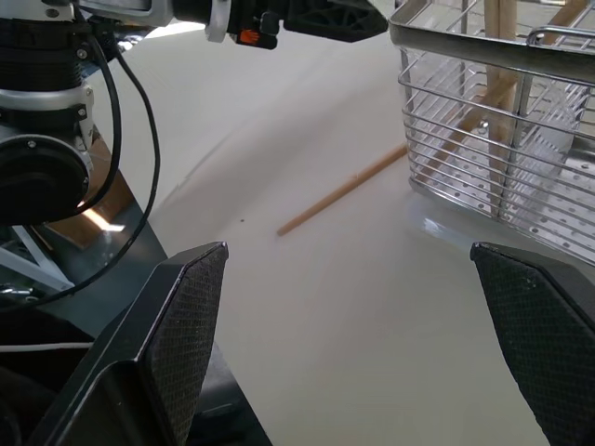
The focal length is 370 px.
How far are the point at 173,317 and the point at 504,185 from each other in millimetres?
204

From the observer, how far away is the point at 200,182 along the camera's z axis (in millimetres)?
375

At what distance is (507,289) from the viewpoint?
0.09 metres

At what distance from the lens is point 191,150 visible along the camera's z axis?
16.10 inches

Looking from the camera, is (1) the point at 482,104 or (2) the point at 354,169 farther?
(2) the point at 354,169

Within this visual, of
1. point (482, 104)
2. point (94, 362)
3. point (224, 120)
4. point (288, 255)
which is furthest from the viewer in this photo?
point (224, 120)

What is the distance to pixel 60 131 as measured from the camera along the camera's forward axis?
25.0cm

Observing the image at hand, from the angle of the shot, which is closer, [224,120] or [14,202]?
[14,202]

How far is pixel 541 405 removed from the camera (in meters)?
0.07

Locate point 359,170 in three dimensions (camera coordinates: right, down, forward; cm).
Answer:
(5.6, -4.5, 31.7)

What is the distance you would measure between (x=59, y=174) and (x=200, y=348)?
219mm

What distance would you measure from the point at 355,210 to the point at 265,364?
136 millimetres

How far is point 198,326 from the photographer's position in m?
0.08

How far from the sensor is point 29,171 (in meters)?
0.23

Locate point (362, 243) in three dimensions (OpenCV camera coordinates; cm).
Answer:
(5.1, 1.6, 27.7)

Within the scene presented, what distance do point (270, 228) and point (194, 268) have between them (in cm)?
23.6

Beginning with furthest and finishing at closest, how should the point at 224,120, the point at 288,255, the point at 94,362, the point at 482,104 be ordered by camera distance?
1. the point at 224,120
2. the point at 288,255
3. the point at 482,104
4. the point at 94,362

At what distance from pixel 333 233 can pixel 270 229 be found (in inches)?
2.21

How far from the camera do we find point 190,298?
0.07m

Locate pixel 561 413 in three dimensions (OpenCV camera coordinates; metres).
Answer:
(0.048, 0.034, 0.065)

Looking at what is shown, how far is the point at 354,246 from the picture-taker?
0.911 ft

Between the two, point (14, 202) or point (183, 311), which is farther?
point (14, 202)

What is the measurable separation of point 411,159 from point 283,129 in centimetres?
16.7
